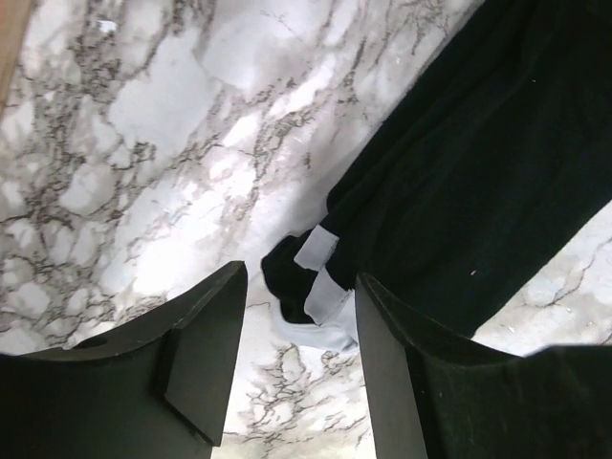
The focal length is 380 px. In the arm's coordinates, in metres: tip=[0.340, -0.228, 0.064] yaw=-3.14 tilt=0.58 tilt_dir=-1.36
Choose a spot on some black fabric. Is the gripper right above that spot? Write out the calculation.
Black fabric: at (488, 167)
Where the gripper would land: (304, 252)
Error right in the image: about 0.081 m
Error up in the image: about 0.041 m
Image right, in the arm's axes = (cos(yaw), sin(yaw)) = (cos(-3.14), sin(-3.14)) = (-1.000, -0.002)
Image up, in the arm's axes = (-sin(yaw), cos(yaw)) = (0.002, -1.000)
Move = error right * image right + error up * image up = 0.081 * (-1.000, -0.002) + 0.041 * (0.002, -1.000) = (-0.081, -0.041) m
Goal = tip + move = (0.340, -0.228) + (-0.081, -0.041) = (0.259, -0.269) m
Length of the move = sqrt((-0.081)^2 + (-0.041)^2) = 0.091 m
Lined up (within 0.02 m)? 0.091 >= 0.02, so no
